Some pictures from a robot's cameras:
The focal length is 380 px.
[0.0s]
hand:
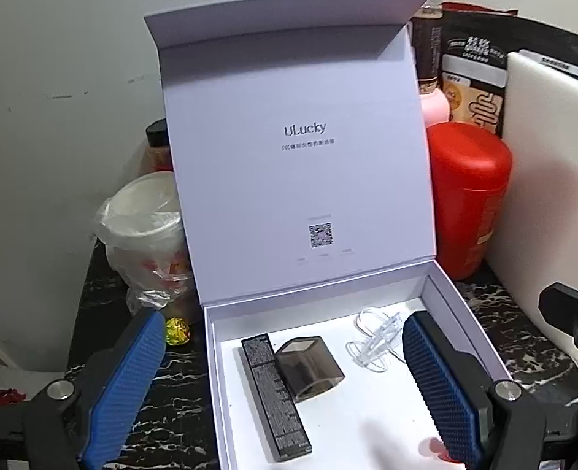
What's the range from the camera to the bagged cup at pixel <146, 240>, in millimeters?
around 294 mm

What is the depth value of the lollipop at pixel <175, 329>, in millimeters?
around 340 mm

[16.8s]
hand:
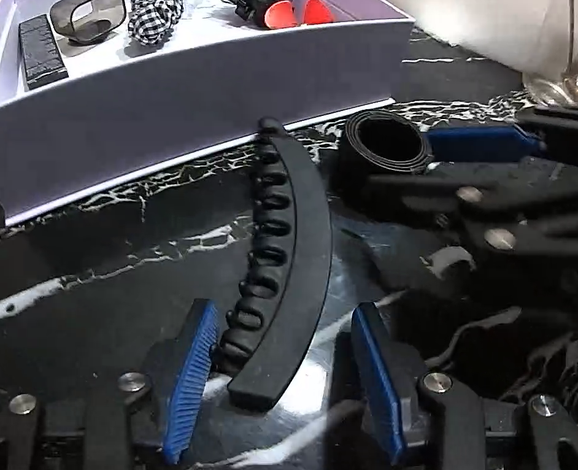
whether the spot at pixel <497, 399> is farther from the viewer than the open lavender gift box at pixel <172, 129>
no

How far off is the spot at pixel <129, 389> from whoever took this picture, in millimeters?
around 73 mm

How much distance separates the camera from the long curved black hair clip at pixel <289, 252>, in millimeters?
around 128 mm

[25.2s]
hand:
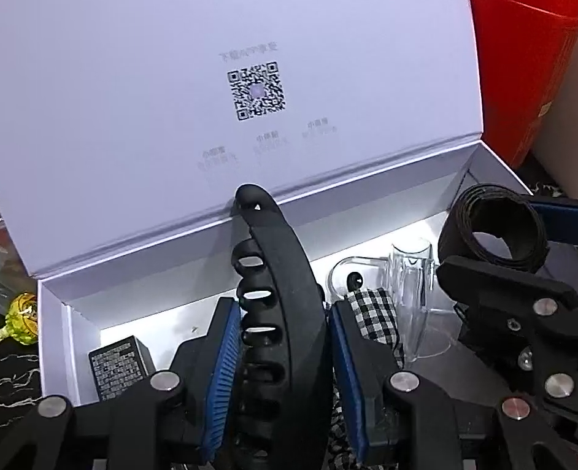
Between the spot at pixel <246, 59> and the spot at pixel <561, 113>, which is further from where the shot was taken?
the spot at pixel <561, 113>

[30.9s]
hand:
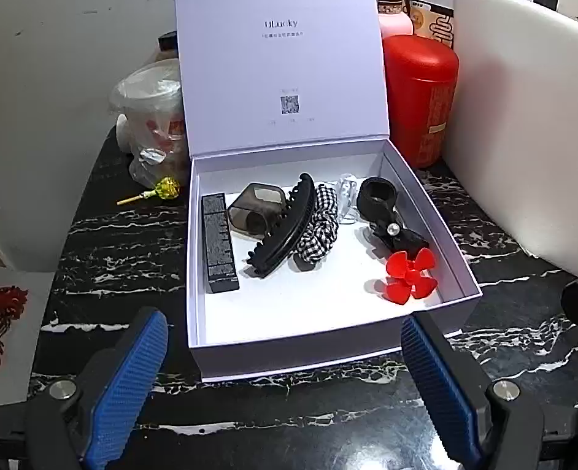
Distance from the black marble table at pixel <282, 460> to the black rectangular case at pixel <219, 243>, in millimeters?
around 201 mm

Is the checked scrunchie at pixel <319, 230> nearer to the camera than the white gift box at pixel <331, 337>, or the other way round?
the white gift box

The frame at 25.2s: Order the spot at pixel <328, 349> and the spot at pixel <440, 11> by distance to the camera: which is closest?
the spot at pixel <328, 349>

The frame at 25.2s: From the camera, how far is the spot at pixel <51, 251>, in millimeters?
around 129 mm

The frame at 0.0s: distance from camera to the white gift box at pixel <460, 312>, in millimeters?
around 307 mm

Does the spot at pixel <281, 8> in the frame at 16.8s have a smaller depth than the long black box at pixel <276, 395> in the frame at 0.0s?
yes

